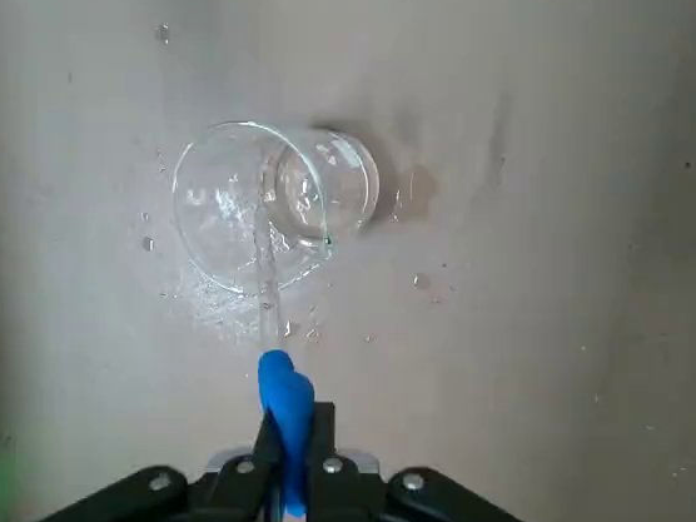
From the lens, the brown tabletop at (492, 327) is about 34.9 centimetres away.
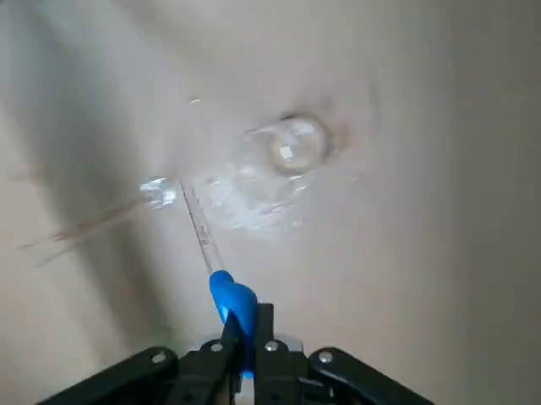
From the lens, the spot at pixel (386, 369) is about 56.1 centimetres away.
